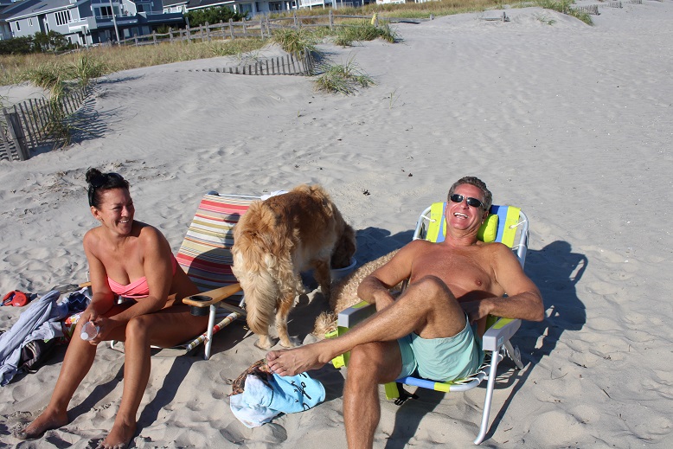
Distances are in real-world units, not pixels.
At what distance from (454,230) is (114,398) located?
2.27 m

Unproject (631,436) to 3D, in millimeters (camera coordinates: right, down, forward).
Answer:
(1394, 1003, 2613)

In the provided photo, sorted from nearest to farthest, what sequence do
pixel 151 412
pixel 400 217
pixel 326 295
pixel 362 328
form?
pixel 362 328 → pixel 151 412 → pixel 326 295 → pixel 400 217

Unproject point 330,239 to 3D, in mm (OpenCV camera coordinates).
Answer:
(-44, 115, 4312)

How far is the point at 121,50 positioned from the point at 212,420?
2065 cm

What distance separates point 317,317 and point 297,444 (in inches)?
58.0

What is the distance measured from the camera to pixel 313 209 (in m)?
4.11

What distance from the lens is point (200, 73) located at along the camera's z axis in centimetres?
1269

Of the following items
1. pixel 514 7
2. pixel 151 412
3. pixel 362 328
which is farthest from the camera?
pixel 514 7

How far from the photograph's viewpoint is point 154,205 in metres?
6.51

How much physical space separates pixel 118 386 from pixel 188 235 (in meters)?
1.60

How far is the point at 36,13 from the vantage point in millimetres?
53688

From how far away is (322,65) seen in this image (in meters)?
13.5

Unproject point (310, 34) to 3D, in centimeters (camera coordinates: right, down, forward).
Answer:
(-70, -506, 1467)

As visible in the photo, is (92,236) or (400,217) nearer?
(92,236)

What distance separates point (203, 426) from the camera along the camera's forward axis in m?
2.94

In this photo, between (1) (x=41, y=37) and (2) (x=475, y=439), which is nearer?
(2) (x=475, y=439)

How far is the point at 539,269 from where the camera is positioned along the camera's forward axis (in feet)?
15.0

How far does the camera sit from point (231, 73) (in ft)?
42.5

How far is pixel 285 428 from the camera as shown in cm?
289

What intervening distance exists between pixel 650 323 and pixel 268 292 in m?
2.49

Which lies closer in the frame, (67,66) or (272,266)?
(272,266)

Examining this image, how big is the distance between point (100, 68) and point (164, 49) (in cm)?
623
